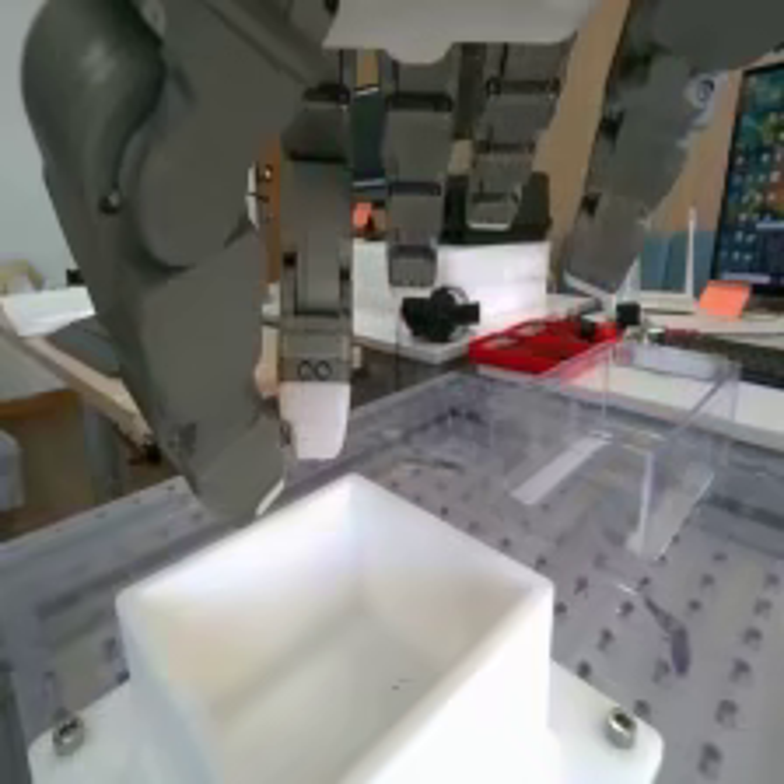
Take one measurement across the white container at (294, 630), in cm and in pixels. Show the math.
Physical size ≈ 14.3 cm
Edge pixels: (124, 630), (547, 630)
Size in the image = 547 - 124 = 423 px
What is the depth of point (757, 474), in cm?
35.9
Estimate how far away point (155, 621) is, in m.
0.168
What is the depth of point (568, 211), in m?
2.933
